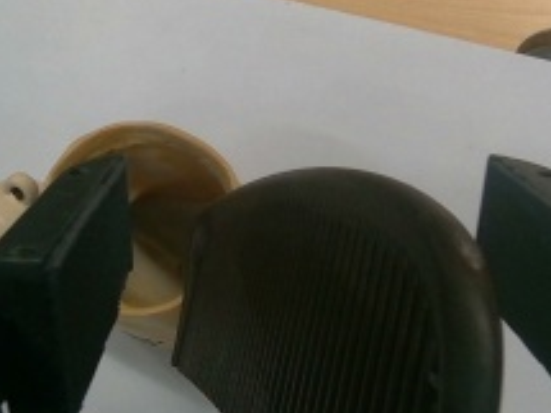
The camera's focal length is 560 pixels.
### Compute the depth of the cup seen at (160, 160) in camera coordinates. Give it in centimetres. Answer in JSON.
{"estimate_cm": 22.1}

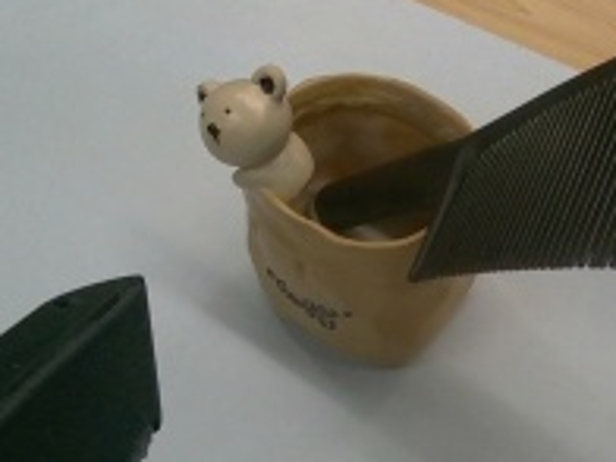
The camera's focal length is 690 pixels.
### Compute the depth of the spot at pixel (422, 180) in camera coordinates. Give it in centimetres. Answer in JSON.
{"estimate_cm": 19.4}

